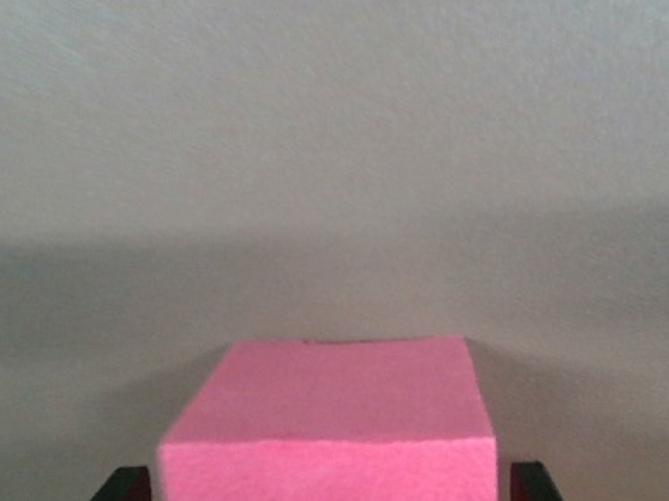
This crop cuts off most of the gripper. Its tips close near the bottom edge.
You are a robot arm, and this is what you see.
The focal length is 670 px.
> How far are the fingers' ends from the red block at 325,482?
A: 4.4 centimeters
B: 8.8 centimeters
A
